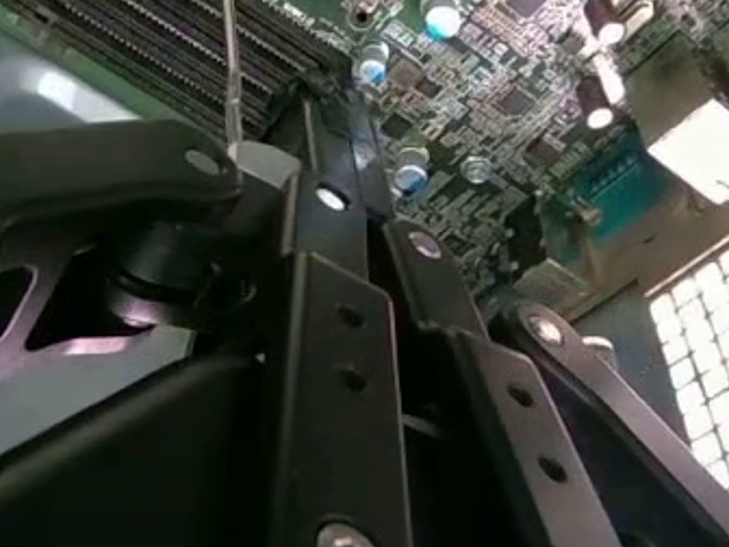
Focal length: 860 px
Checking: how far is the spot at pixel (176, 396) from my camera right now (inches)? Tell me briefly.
Approximately 3.3 inches.
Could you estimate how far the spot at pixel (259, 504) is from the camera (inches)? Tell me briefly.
Around 2.8 inches.
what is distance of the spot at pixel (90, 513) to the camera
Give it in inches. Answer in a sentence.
The spot at pixel (90, 513) sits about 2.6 inches away.
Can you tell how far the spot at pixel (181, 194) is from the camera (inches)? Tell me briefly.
About 4.1 inches from the camera.
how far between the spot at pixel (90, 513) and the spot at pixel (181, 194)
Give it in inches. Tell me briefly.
Just about 1.8 inches.
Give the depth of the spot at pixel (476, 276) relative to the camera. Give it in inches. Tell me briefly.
Around 10.0 inches.
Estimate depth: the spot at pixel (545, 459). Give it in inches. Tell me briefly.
Looks like 3.6 inches.
